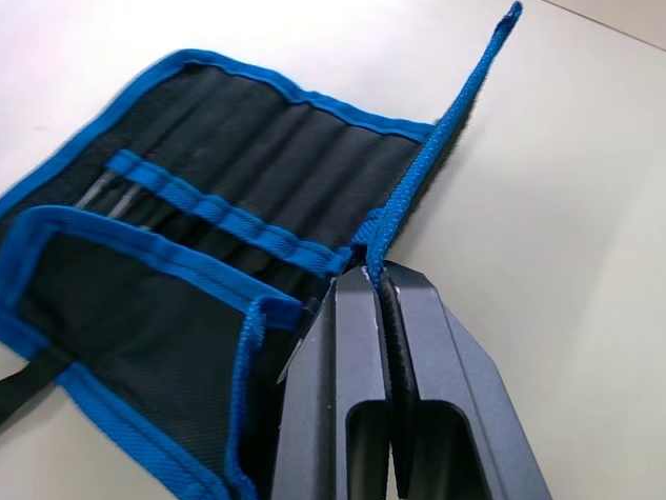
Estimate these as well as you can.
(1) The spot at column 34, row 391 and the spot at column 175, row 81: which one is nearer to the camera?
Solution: the spot at column 34, row 391
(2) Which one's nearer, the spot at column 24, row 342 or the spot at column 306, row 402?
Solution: the spot at column 306, row 402
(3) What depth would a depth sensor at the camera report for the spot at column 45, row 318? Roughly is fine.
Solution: 151 millimetres
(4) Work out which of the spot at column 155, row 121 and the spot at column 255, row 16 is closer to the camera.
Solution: the spot at column 155, row 121
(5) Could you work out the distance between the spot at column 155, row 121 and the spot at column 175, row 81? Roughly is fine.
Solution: 28 millimetres
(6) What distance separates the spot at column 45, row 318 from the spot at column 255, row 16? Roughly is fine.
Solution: 190 millimetres
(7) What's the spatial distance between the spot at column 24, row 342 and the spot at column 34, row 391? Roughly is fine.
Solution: 18 millimetres
